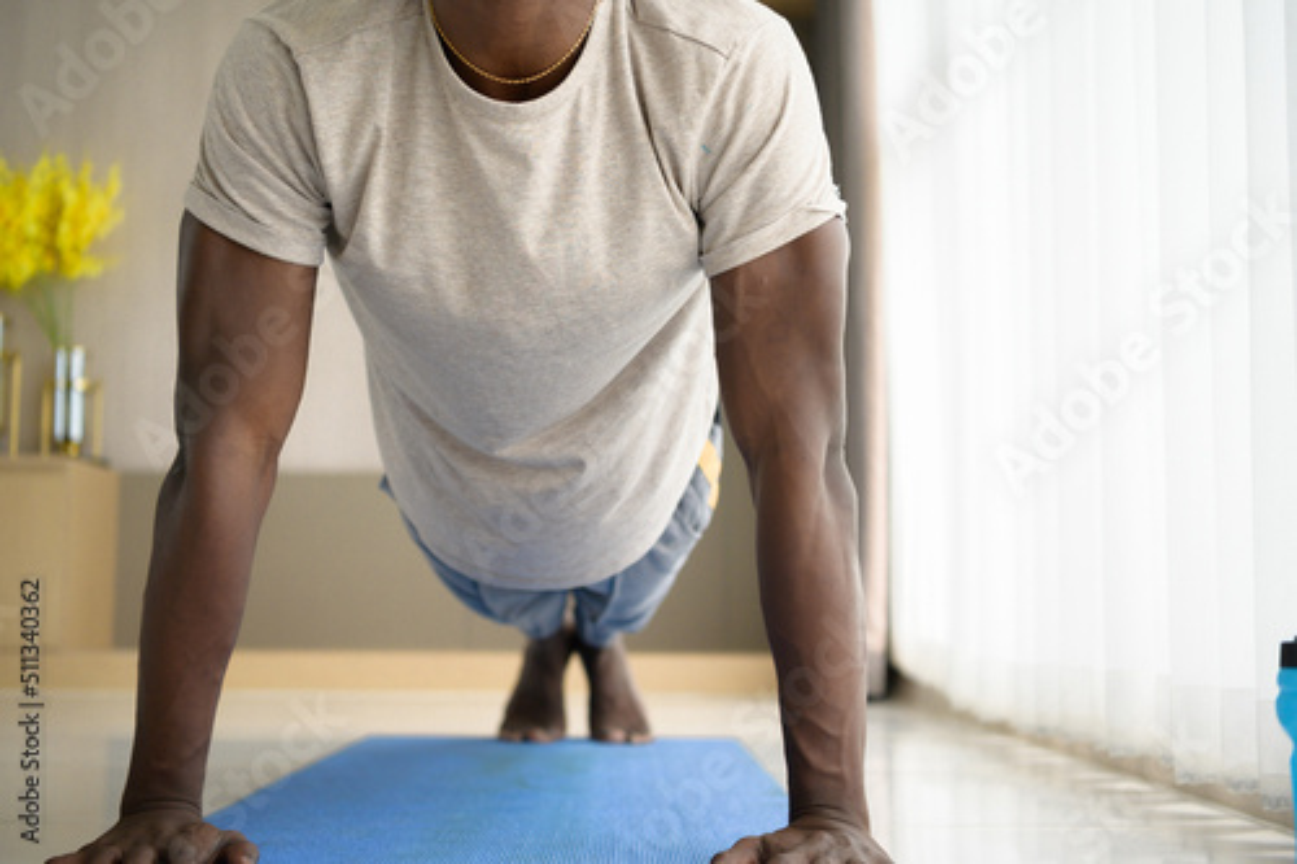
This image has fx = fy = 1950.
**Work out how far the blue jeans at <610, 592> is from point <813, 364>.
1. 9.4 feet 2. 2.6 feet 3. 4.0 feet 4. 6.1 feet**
2. 2.6 feet

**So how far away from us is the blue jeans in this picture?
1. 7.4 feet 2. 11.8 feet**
1. 7.4 feet

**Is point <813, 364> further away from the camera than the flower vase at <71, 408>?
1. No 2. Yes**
1. No

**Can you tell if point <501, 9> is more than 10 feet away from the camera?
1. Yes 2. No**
2. No

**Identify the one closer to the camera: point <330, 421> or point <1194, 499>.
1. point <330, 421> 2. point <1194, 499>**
2. point <1194, 499>

